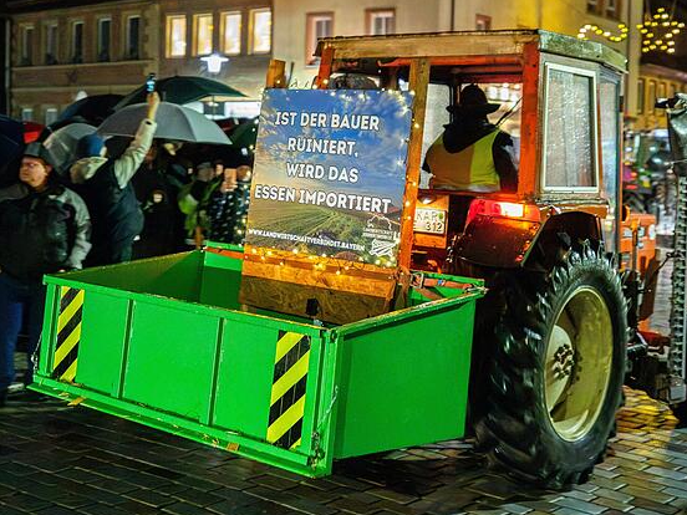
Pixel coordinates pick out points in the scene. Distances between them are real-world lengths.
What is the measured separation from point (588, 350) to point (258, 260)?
6.75ft

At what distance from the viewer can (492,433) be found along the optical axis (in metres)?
6.00

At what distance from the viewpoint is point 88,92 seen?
42.9 meters

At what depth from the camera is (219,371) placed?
18.2 ft

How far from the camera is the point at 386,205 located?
238 inches

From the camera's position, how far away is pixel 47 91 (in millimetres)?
45330

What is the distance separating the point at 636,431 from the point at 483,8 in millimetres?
24433

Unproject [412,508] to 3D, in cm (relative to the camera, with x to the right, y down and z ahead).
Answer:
(37, 134, 597)

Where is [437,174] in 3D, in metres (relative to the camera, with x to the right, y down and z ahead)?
(0.60, -0.53, 7.10)

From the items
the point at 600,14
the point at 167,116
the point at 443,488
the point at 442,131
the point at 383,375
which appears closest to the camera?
the point at 383,375

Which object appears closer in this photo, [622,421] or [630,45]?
[622,421]

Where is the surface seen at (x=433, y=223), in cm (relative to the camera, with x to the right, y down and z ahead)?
(56, -21, 696)

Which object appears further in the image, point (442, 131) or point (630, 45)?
point (630, 45)

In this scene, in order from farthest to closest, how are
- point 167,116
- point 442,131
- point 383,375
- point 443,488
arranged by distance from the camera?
point 167,116 → point 442,131 → point 443,488 → point 383,375

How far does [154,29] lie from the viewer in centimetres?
3910

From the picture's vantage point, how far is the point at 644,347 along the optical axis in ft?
24.5

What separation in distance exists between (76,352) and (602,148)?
11.3ft

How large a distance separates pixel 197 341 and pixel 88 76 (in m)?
38.8

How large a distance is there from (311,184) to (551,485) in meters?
2.17

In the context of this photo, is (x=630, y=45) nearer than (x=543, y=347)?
No

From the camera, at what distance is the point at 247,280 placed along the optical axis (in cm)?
675

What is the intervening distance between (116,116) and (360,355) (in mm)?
8087

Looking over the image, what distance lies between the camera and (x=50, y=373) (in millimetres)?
6482
